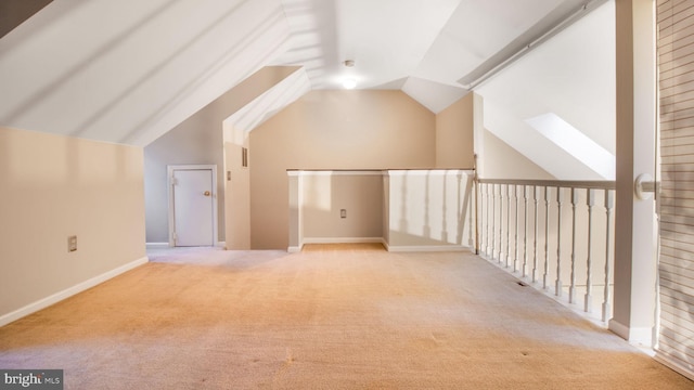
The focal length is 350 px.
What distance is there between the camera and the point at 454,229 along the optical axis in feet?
14.5

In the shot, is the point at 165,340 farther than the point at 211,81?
No

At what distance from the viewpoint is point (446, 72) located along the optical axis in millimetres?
4648

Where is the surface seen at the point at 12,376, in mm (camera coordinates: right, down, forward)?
(-1616, 877, 1688)

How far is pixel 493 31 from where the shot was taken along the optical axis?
3279mm

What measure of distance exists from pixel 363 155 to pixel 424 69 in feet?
6.71

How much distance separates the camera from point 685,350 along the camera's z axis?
5.46 feet

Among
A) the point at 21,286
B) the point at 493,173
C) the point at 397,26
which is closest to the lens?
the point at 21,286

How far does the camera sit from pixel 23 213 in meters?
2.44

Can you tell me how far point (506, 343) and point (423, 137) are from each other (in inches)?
200

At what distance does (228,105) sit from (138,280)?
294 cm

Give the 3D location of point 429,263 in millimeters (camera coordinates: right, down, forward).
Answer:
(901, 748, 3795)

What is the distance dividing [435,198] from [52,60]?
3792 millimetres

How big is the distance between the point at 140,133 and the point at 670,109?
4252 millimetres

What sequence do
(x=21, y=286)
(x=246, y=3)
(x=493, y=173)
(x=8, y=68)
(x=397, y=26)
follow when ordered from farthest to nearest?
(x=493, y=173)
(x=397, y=26)
(x=246, y=3)
(x=21, y=286)
(x=8, y=68)

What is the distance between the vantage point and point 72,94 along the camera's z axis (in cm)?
245

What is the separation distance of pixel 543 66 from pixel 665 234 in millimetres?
2092

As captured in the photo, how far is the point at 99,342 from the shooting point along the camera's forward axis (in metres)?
2.00

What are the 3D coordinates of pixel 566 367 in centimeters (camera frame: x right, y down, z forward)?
(109, 85, 173)

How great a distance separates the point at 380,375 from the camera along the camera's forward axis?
167 cm

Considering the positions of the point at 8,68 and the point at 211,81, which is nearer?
the point at 8,68

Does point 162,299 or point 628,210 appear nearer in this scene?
point 628,210

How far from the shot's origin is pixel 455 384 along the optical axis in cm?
160
